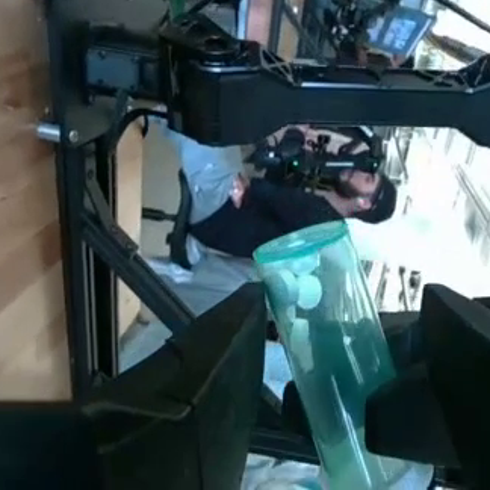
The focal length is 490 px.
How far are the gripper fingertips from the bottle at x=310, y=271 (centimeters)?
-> 1.2 cm
